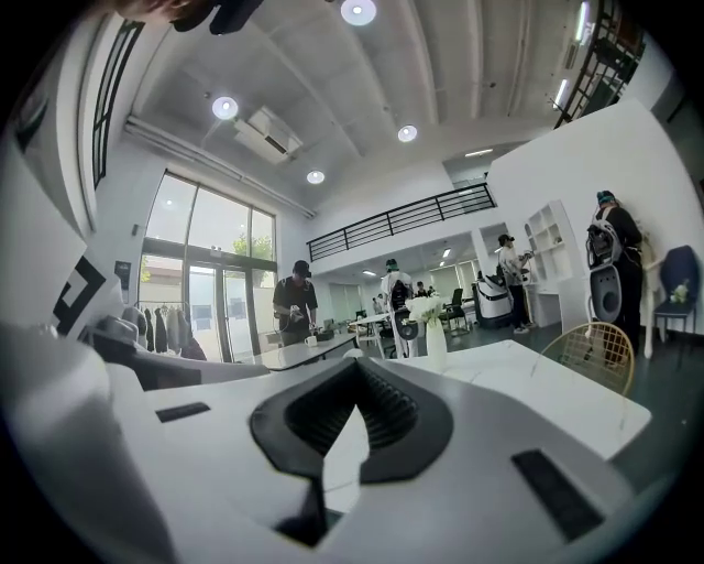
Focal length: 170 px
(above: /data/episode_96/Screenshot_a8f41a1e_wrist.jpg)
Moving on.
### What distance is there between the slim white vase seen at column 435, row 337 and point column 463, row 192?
4.89 meters

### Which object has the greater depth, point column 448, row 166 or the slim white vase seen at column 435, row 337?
point column 448, row 166

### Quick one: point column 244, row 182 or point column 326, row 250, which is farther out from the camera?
point column 326, row 250

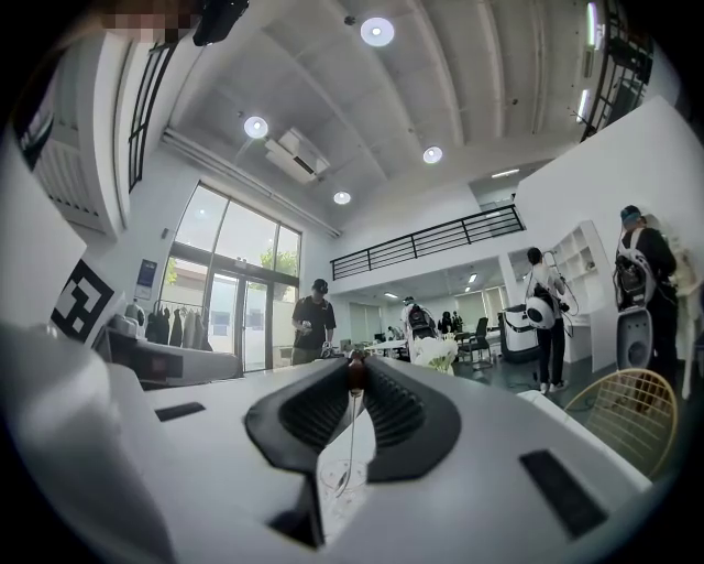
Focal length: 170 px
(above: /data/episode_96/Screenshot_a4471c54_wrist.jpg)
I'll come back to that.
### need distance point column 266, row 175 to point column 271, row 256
2.33 meters

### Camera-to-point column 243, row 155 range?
3.32 meters

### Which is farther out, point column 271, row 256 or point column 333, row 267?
point column 333, row 267

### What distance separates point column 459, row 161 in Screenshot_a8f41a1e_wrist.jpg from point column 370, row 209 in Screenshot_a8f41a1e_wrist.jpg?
3.30 meters

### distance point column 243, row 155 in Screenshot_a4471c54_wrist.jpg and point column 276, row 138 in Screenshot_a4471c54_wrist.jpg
1.16 meters

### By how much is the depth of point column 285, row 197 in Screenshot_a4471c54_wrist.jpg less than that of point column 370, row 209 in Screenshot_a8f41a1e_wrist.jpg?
0.66 meters

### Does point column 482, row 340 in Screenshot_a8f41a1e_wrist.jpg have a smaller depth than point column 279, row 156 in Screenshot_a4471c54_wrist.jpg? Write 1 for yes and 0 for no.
1

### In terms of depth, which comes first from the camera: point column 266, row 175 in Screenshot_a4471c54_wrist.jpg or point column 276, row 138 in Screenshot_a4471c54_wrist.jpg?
point column 276, row 138 in Screenshot_a4471c54_wrist.jpg

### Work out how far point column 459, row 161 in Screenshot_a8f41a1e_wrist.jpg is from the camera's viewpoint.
4.08 meters

